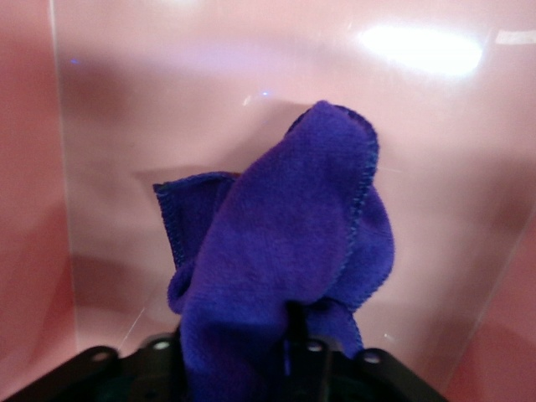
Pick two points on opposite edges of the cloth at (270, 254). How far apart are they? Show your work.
True size ≈ 9.2 cm
Edge pixels: (177, 269), (391, 235)
Size in the image = sqrt((391 - 177)^2 + (269 - 235)^2) = 217 px
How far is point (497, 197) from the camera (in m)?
0.150
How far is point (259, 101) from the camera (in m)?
0.135
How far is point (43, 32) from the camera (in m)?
0.121
